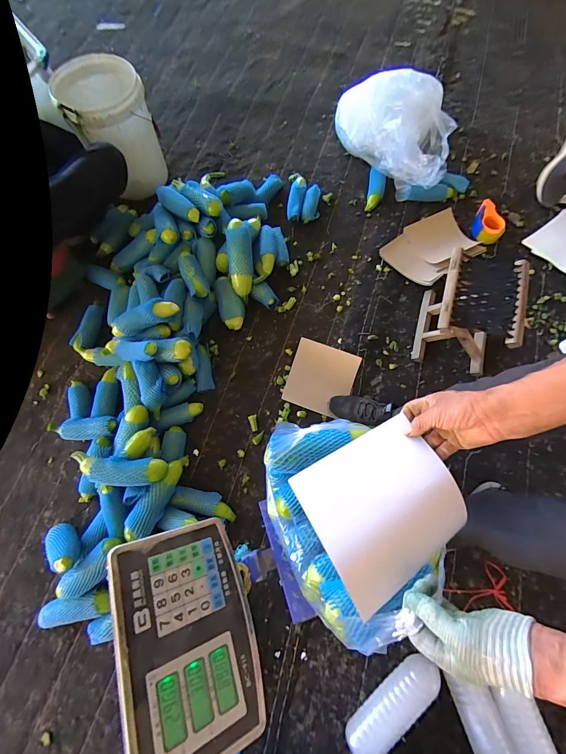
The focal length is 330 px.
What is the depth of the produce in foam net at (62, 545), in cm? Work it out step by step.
Opposite edges: (62, 523), (62, 574)
True size ≈ 13.7 cm
Size in pixels = 574 − 523 = 51 px
Depth = focal length × true size / size in pixels = 330 × 13.7 / 51 = 88.6 cm
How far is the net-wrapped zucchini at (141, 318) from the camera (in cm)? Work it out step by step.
Opposite edges: (112, 334), (175, 303)
True size ≈ 22.2 cm
Size in pixels = √((175 − 112)² + (334 − 303)²) = 70 px
Depth = focal length × true size / size in pixels = 330 × 22.2 / 70 = 104.7 cm
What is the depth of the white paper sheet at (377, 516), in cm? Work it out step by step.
Opposite edges: (328, 453), (406, 584)
True size ≈ 21.9 cm
Size in pixels = √((406 − 328)² + (584 − 453)²) = 152 px
Depth = focal length × true size / size in pixels = 330 × 21.9 / 152 = 47.5 cm
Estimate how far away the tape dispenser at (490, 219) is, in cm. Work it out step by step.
Opposite edges: (494, 202), (475, 240)
True size ≈ 15.4 cm
Size in pixels = √((494 − 475)² + (240 − 202)²) = 42 px
Depth = focal length × true size / size in pixels = 330 × 15.4 / 42 = 121.0 cm
